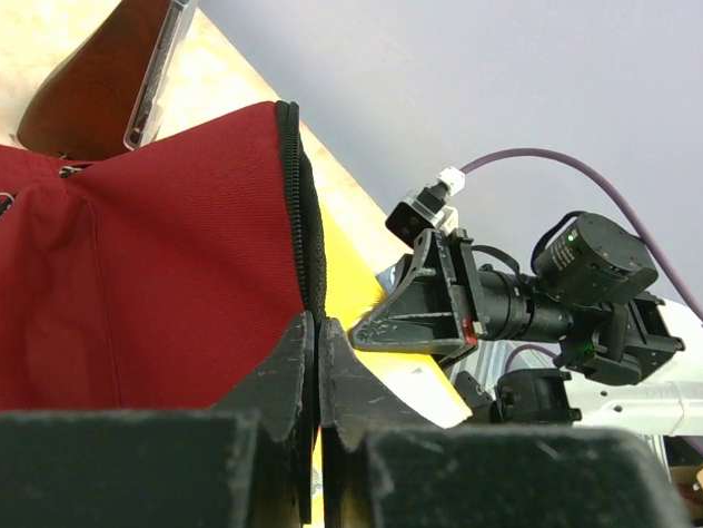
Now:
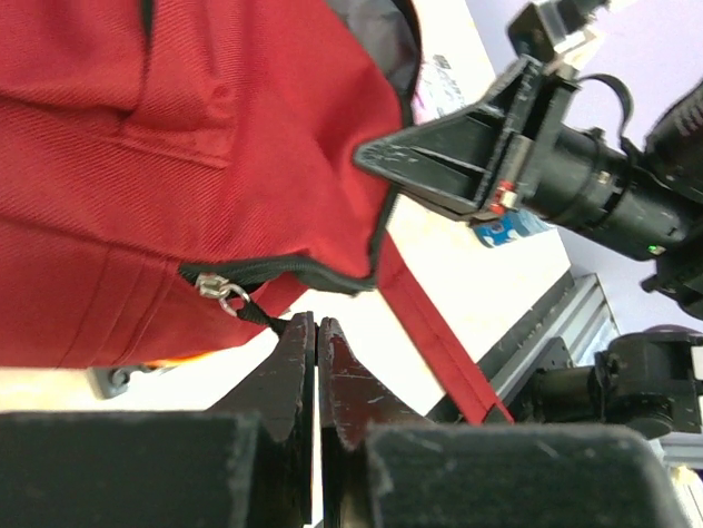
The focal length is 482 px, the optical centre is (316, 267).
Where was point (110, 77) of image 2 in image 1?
hidden
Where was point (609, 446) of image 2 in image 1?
on the gripper
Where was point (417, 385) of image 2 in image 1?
hidden
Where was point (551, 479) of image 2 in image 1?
on the gripper
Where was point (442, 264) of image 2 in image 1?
hidden
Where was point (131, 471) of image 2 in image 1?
on the gripper
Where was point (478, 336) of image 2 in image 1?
hidden
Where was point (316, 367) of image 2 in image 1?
on the gripper
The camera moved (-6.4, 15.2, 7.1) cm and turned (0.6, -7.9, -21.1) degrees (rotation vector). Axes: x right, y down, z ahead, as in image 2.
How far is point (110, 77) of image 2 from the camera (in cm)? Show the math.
In image 1: hidden, so can't triangulate
Estimated depth ~ 19.2 cm
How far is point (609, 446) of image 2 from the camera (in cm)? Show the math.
In image 1: it moves with the camera, so can't triangulate
Estimated depth ~ 3.4 cm
